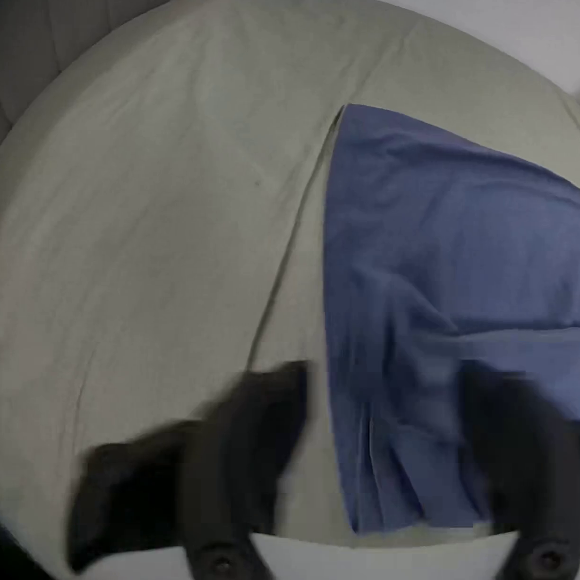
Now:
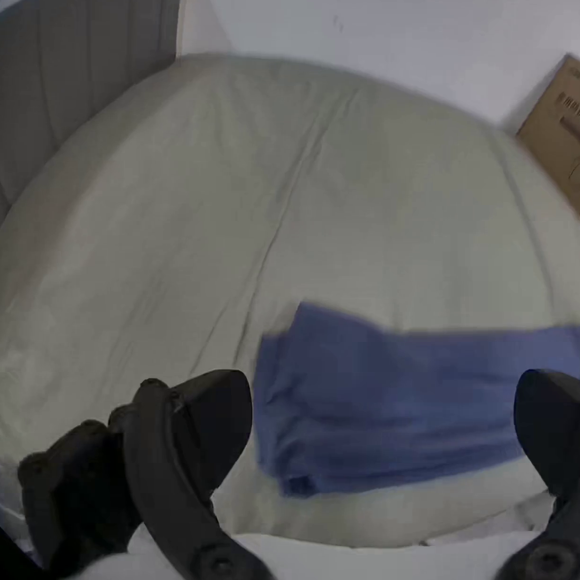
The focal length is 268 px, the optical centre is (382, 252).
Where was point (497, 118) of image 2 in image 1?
[569, 87]
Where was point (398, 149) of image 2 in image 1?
[483, 116]
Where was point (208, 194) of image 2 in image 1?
[148, 201]
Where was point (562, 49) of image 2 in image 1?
out of view
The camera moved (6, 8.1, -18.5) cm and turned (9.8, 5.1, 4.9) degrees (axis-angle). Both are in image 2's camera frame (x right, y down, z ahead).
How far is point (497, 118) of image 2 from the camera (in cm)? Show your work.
In image 1: (569, 87)
Lens distortion: too large to triangulate
Depth: about 108.3 cm
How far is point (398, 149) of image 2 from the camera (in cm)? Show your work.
In image 1: (483, 116)
Lens distortion: too large to triangulate
Depth: about 55.0 cm
